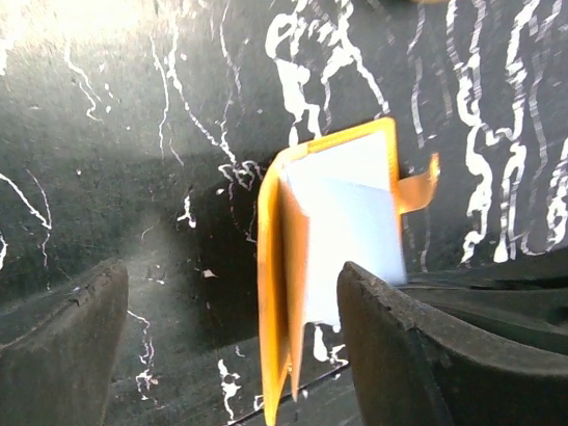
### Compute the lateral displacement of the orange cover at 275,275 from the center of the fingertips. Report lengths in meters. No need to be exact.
right: 0.02

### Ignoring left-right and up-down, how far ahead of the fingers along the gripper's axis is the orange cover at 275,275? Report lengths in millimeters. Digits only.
22

